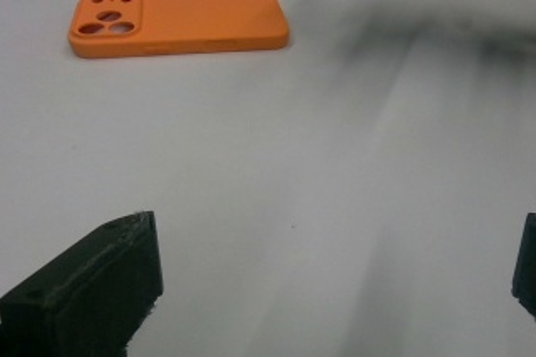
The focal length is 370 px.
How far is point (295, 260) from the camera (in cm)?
16.4
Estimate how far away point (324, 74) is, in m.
0.257
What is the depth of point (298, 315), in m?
0.149
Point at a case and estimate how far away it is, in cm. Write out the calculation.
Position in the image: (180, 25)
Edge pixels: (69, 29), (288, 29)
Size in the image = 288 − 69 = 219 px
Physical size ≈ 14.9 cm
Depth = focal length × physical size / size in the image = 370 × 14.9 / 219 = 25.2 cm
